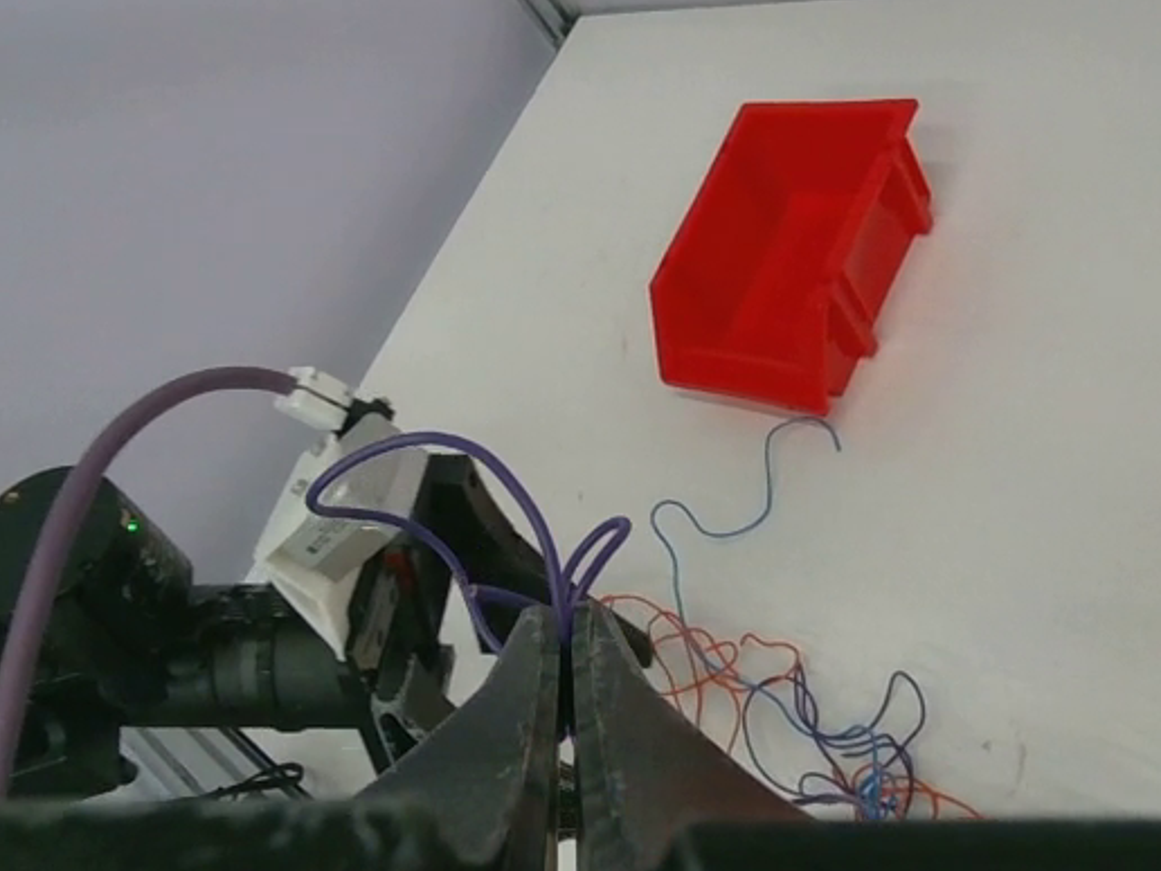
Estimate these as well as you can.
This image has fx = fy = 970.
Prompt: Does the red bin at [811, 212] stay within the width that fits between gripper fingers opened to 30 cm?
[1] Yes [2] No
Response: 1

Prompt: In which direction, left or right, would the red bin at [811, 212] need to slide to be horizontally centred in this wrist-camera image?
[1] right [2] left
Response: 2

